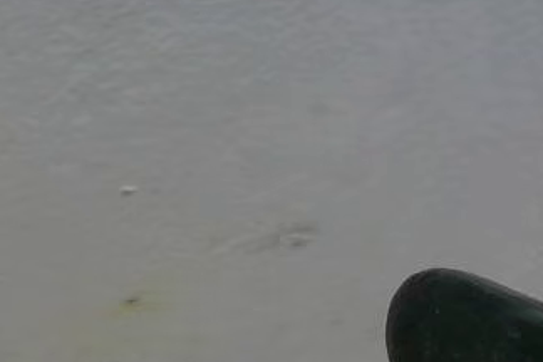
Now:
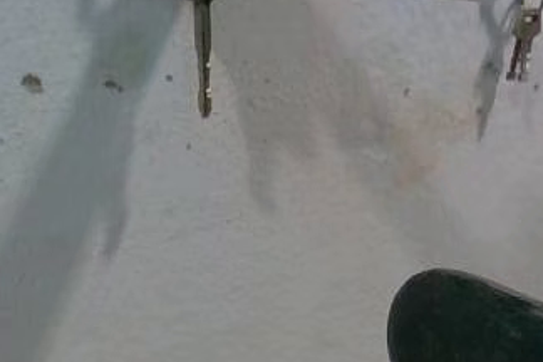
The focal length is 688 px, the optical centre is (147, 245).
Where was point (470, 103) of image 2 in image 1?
out of view
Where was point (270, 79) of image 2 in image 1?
out of view
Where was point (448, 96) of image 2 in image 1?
out of view
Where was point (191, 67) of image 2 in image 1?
out of view
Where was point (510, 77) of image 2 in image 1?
out of view
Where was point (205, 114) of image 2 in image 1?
out of view
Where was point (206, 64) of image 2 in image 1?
out of view
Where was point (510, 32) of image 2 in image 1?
out of view
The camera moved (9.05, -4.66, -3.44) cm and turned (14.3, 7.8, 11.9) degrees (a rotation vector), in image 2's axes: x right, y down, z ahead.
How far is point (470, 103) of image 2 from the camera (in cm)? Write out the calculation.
Match in image 1: out of view, so can't triangulate
Depth by eye ≈ 36.9 cm
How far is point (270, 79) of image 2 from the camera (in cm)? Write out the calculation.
Match in image 1: out of view, so can't triangulate
Depth by eye ≈ 29.9 cm
